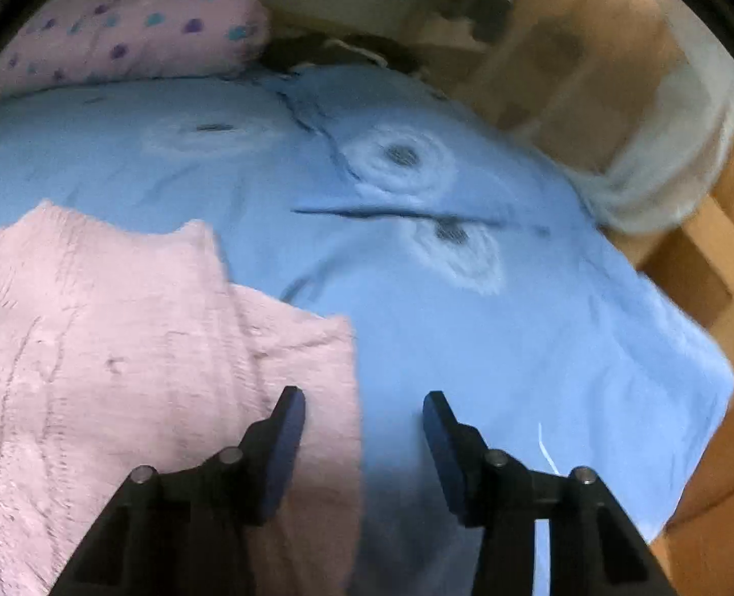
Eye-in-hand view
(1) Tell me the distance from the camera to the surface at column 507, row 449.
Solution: 14.2 centimetres
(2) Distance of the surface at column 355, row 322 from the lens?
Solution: 17.1 centimetres
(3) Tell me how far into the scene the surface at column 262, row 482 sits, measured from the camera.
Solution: 6.7 centimetres
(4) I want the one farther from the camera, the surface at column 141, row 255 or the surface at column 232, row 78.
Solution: the surface at column 232, row 78
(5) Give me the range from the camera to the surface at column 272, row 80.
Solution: 59.2 centimetres
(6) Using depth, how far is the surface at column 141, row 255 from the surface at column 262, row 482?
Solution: 13.6 centimetres
